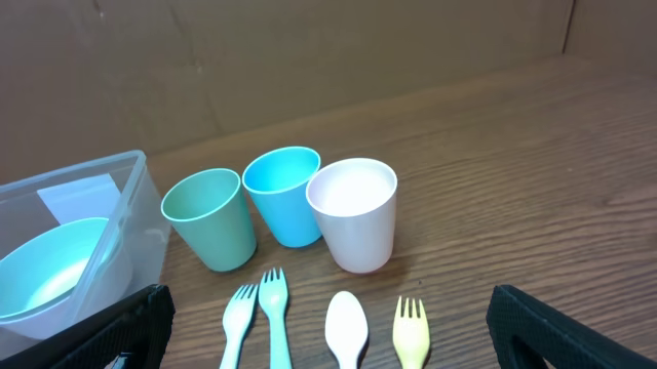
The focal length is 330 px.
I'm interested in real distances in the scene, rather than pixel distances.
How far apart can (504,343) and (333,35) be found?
547 millimetres

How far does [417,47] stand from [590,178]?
0.355m

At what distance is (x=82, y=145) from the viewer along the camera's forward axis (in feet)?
1.901

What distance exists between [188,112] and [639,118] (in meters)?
0.659

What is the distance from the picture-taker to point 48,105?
0.535 m

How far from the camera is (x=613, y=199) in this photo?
1.042ft

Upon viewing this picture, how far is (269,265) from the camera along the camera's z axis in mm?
333

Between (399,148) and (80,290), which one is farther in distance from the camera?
(399,148)

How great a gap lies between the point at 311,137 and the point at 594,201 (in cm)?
37.2

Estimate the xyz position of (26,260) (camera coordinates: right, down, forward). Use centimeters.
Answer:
(-31.6, 8.3, 34.8)

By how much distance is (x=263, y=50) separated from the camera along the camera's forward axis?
546 millimetres

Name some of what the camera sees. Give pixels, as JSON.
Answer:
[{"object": "container", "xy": [123, 174]}]

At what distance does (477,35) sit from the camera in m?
0.594

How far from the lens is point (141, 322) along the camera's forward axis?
3.17 inches

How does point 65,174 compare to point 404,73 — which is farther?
point 404,73

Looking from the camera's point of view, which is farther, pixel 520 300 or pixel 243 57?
pixel 243 57

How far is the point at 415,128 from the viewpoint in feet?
1.654

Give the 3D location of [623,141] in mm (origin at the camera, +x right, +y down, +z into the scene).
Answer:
(349, -48, 386)
